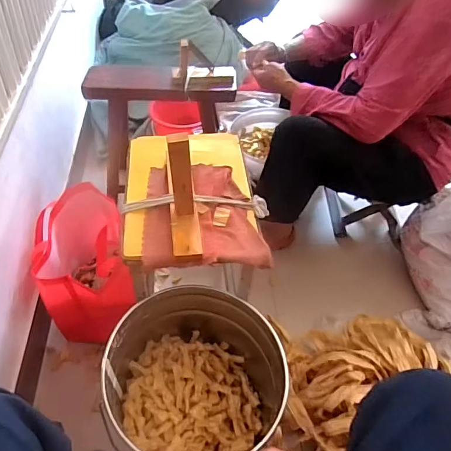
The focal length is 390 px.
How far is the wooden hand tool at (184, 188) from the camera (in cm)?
58.0
